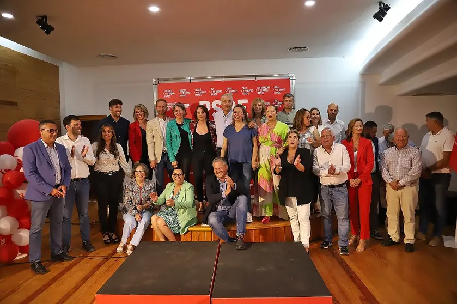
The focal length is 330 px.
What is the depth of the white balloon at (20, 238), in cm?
378.7
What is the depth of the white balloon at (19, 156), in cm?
391.8
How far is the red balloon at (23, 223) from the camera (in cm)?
383.4
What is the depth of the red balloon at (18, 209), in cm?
377.0
